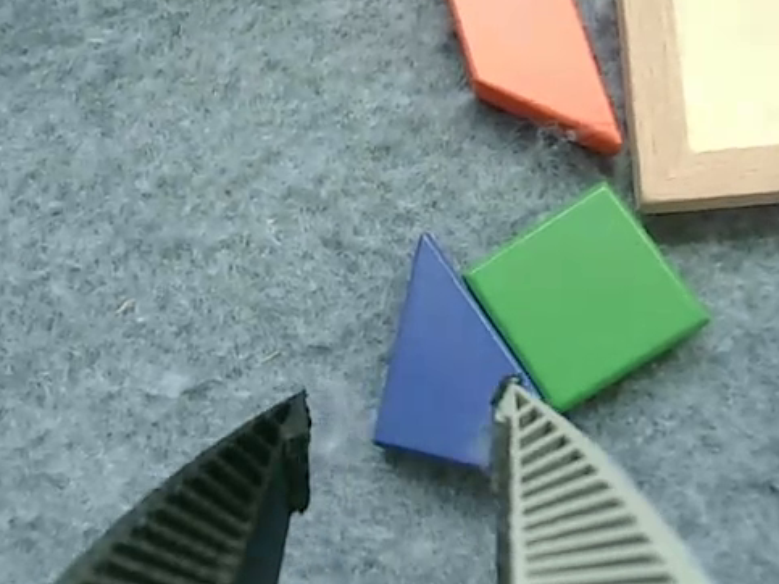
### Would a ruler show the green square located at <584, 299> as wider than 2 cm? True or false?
True

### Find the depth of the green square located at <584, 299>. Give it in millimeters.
About 145 mm

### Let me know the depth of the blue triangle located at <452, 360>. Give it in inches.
About 5.9 in

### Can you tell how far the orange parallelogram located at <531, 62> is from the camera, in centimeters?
About 15.7 cm

